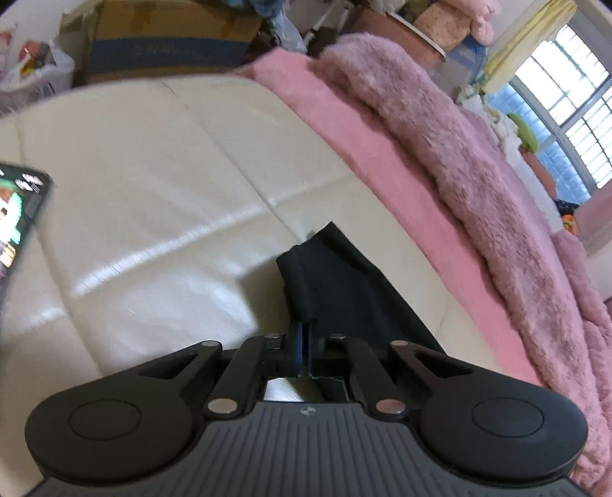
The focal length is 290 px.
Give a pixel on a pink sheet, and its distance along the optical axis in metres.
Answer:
(363,153), 0.364 metres

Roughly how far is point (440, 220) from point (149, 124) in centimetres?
37.1

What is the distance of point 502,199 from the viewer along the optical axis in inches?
13.40

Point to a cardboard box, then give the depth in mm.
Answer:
(164, 42), 660 mm

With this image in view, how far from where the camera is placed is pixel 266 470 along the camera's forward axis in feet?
0.13

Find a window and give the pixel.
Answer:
(566, 96)

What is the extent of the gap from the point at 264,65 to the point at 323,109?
0.446 ft

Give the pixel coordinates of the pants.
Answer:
[336, 275]

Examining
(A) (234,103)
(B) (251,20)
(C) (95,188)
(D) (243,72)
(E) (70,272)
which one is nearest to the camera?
(E) (70,272)

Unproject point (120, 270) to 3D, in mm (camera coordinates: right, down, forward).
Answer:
(-112, 10, 145)

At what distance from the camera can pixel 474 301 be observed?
349 mm

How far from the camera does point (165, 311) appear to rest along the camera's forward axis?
15.0cm

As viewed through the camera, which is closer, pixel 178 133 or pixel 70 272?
pixel 70 272

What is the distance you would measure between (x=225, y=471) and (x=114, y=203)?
18.6 centimetres

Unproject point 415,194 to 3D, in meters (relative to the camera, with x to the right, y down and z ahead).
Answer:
(0.149, -0.082, 0.365)

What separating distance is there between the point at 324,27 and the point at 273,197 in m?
1.47

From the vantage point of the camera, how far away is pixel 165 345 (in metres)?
0.14

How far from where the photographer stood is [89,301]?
0.12 metres

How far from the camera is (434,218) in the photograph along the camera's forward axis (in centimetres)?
36.3

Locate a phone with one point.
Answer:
(18, 213)

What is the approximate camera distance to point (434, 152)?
0.35 metres

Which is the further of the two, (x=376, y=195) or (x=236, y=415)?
(x=376, y=195)

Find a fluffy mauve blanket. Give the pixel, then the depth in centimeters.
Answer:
(478,172), 34.2 centimeters
